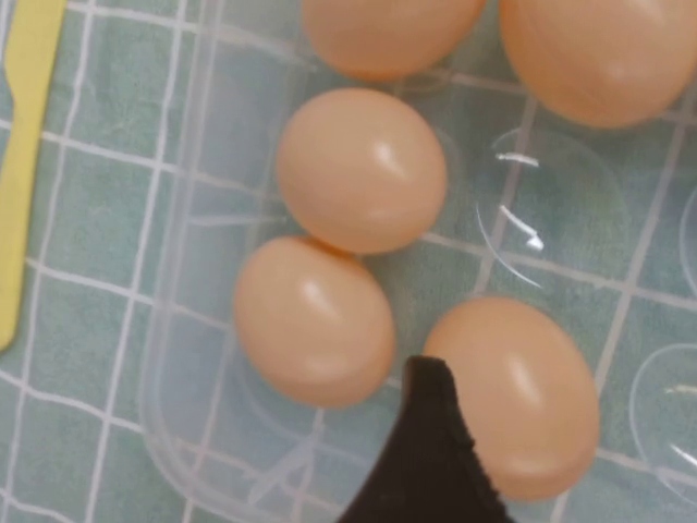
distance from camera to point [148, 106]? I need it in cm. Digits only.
23.2
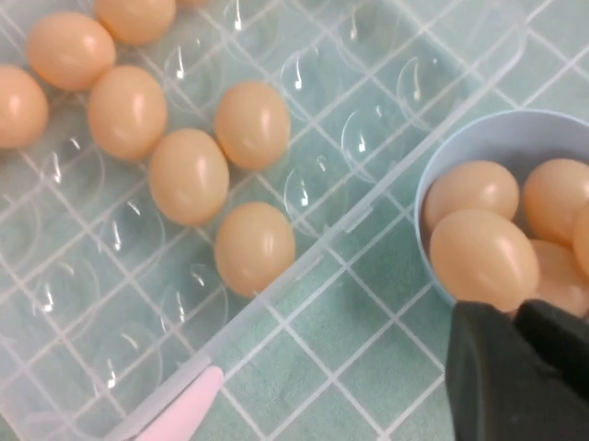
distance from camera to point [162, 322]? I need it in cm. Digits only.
30.8
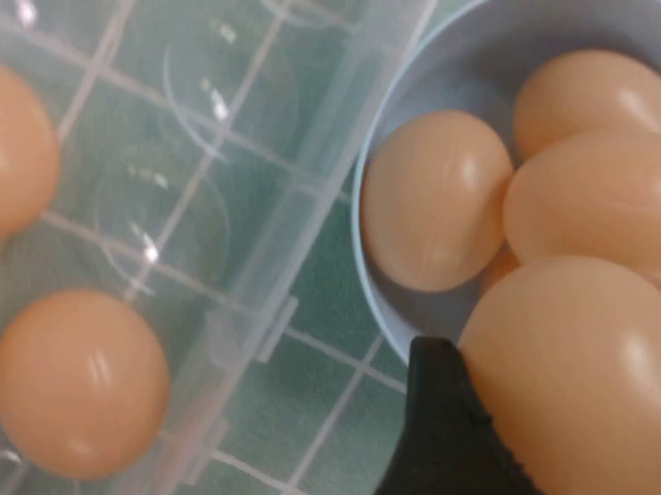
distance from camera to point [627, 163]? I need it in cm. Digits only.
13.7
